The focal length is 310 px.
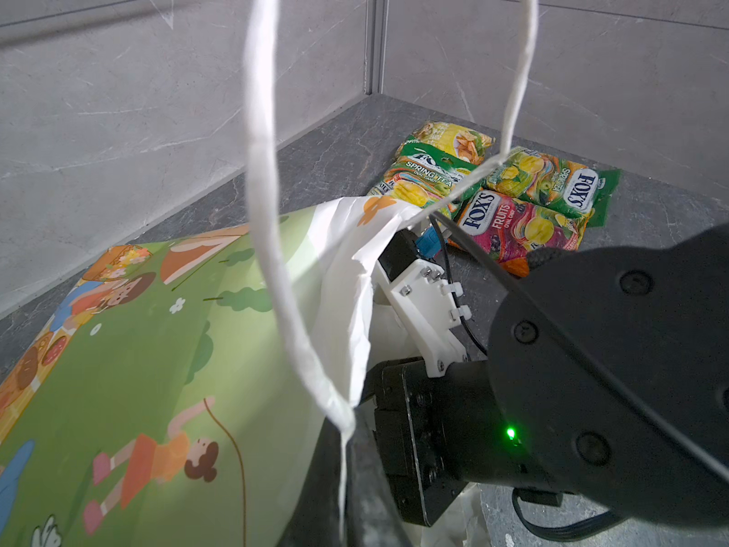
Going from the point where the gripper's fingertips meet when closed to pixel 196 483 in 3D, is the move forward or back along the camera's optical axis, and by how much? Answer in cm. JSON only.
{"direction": "forward", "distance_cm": 2.5}

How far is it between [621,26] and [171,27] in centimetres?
65.9

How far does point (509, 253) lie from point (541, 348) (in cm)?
32.5

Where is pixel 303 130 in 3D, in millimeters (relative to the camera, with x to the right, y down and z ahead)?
(-125, -270, 596)

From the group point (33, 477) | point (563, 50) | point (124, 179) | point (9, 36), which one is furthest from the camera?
point (563, 50)

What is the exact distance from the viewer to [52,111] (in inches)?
11.95

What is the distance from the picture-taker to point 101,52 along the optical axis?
0.315 meters

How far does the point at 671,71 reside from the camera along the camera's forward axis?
487mm

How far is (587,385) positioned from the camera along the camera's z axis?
0.074m

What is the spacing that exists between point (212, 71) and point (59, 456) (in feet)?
1.512

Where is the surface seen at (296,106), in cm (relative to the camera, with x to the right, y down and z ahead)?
(-13.5, -30.6, 57.9)

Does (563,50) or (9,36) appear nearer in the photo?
(9,36)

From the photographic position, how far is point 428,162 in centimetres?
45.2

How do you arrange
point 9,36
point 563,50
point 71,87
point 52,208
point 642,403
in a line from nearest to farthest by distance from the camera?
1. point 642,403
2. point 9,36
3. point 71,87
4. point 52,208
5. point 563,50

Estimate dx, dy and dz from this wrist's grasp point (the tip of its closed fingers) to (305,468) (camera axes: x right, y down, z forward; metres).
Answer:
(-0.015, 0.019, 0.017)

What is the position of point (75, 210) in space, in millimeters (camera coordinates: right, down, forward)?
(-364, -74, 359)

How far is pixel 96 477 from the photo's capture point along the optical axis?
0.428 feet

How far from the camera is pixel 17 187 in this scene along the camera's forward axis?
0.307 meters

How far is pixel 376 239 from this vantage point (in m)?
0.137

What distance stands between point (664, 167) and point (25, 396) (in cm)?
85.7

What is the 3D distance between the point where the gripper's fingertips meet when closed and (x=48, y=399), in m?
0.190

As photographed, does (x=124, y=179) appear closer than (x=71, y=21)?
No

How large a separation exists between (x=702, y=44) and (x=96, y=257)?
2.929 feet

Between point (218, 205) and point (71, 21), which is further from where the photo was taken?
point (218, 205)

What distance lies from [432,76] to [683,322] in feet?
2.439

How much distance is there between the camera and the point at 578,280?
3.22 inches

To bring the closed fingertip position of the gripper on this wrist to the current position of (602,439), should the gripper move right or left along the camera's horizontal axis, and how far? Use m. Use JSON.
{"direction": "right", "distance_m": 0.057}
